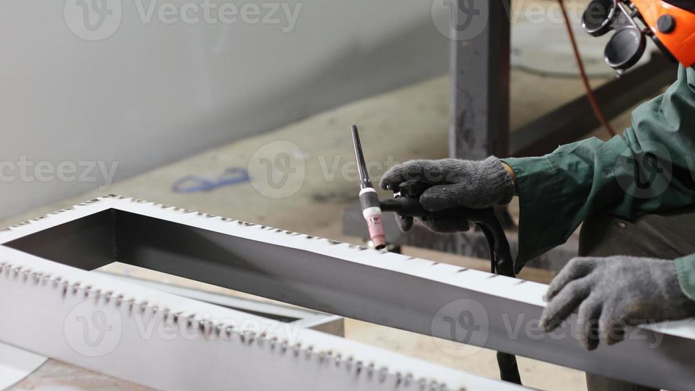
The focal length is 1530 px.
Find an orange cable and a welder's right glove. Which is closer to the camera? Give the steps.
Orange cable: at (575, 45), depth ≈ 353.5 cm
Welder's right glove: at (452, 186), depth ≈ 197.6 cm
Comparison: 197.6 < 353.5
Answer: welder's right glove
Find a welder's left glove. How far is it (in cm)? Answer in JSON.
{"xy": [615, 296], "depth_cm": 166.8}
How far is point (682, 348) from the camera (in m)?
1.666
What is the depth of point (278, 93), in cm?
399.4
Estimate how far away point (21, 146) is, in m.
3.207
